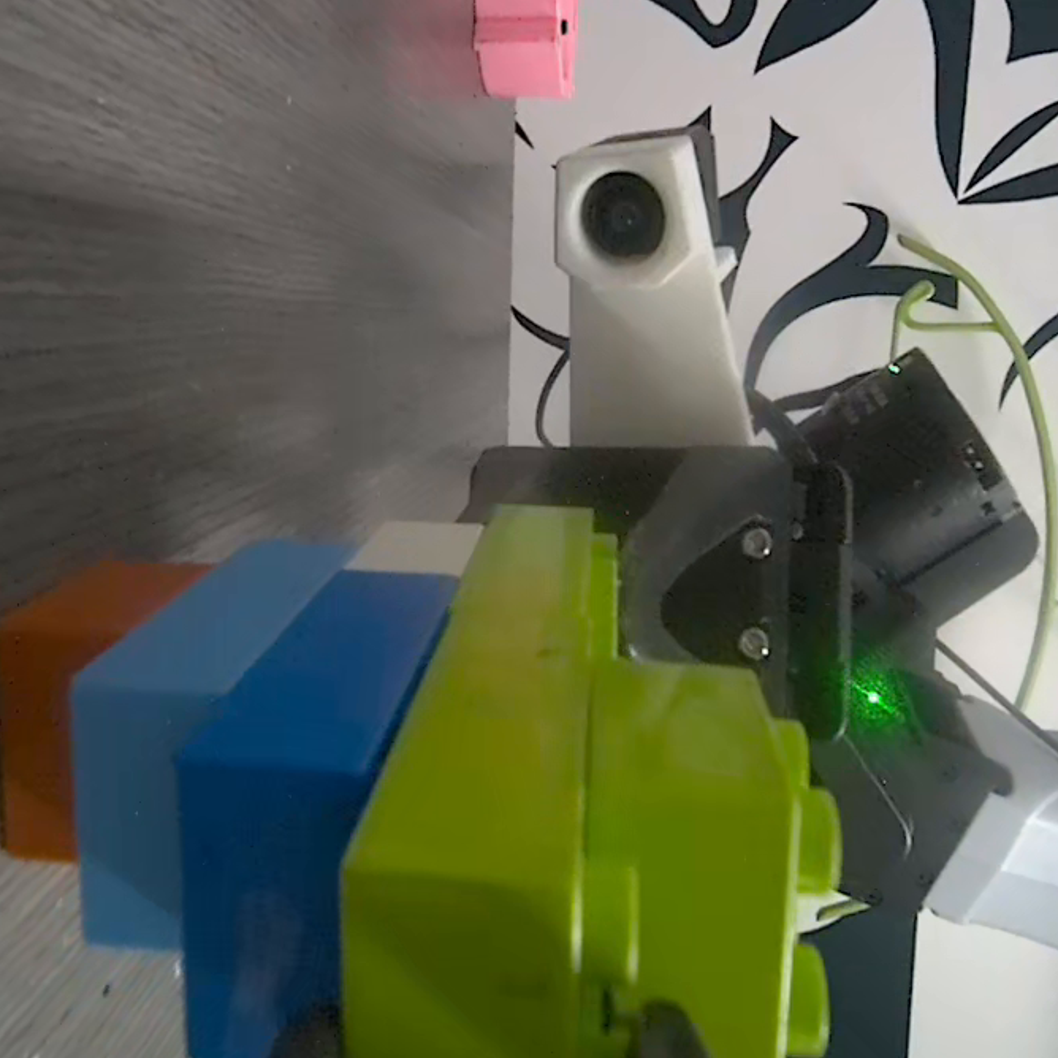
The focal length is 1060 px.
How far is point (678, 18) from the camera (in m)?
0.705
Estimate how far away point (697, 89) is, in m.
0.707
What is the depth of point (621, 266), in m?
0.251
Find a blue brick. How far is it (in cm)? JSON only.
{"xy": [170, 672], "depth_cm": 12.8}
